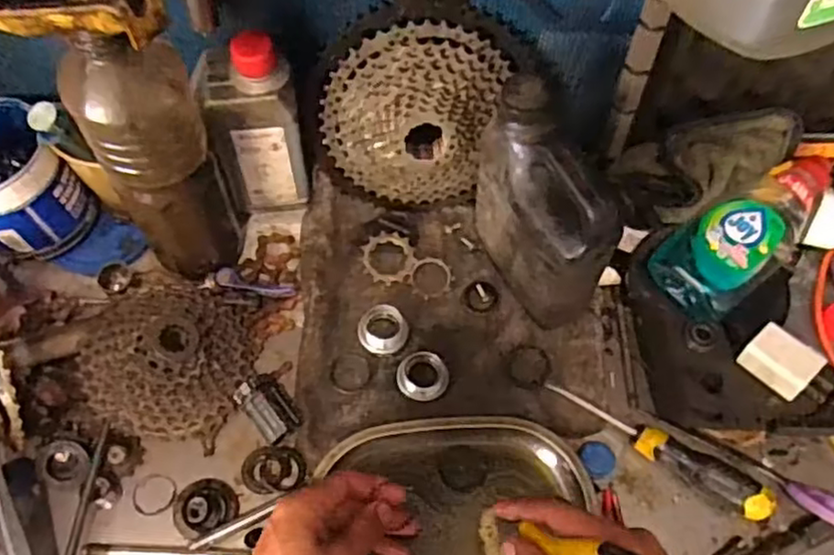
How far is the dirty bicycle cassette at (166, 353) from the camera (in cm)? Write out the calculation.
Opposite edges: (73, 360), (257, 359)
Actual span across the line of sight ~ 14.8 cm
Apparent span = sqrt((257 - 73)**2 + (360 - 359)**2) = 184 px
Focal length ~ 680 px
Depth = focal length * actual span / apparent span = 680 * 14.8 / 184 = 54.7 cm
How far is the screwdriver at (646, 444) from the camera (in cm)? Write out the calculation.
Opposite edges: (547, 383), (771, 517)
Actual span across the line of sight ~ 21.5 cm
Apparent span = sqrt((771 - 547)**2 + (517 - 383)**2) = 261 px
Depth = focal length * actual span / apparent span = 680 * 21.5 / 261 = 56.0 cm
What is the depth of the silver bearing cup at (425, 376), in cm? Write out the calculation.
Opposite edges: (395, 376), (449, 376)
Actual span across the line of sight ~ 4.6 cm
Apparent span = 449 - 395 = 54 px
Depth = focal length * actual span / apparent span = 680 * 4.6 / 54 = 57.9 cm
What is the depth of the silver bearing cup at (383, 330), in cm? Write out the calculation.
Opposite edges: (356, 332), (410, 332)
Actual span across the line of sight ~ 4.6 cm
Apparent span = 410 - 356 = 54 px
Depth = focal length * actual span / apparent span = 680 * 4.6 / 54 = 57.9 cm
